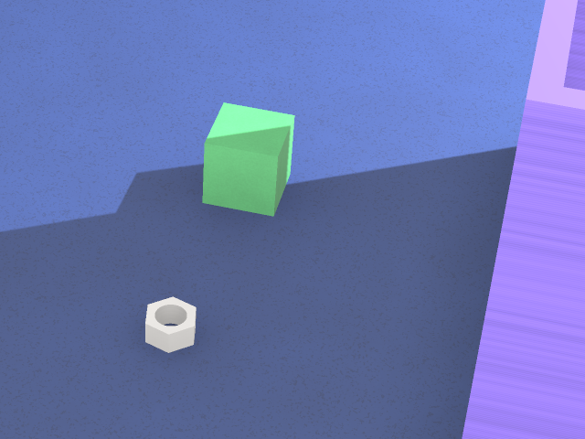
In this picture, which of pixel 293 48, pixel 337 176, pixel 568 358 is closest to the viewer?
pixel 568 358

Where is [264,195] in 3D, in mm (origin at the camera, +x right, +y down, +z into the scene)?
(-12, -11, 669)

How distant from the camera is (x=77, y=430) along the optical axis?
0.569 meters

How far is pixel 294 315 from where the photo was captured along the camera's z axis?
62.5cm

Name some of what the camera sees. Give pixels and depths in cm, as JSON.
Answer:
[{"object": "nut", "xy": [170, 315], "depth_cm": 61.4}]

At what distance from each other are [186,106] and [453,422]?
0.760 ft

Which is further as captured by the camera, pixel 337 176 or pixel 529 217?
pixel 337 176

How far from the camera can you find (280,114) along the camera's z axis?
68.0cm

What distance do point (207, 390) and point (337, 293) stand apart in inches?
3.13

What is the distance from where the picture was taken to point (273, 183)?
26.16 inches

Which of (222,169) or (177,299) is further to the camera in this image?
(222,169)

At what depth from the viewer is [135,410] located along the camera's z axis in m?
0.579

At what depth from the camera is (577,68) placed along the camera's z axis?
688 millimetres

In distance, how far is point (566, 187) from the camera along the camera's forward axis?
374mm

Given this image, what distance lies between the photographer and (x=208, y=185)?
673 millimetres

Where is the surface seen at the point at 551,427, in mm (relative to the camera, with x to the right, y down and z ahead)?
(71, 57, 423)

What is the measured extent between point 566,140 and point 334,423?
0.239 m

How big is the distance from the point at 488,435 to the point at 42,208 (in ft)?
0.978
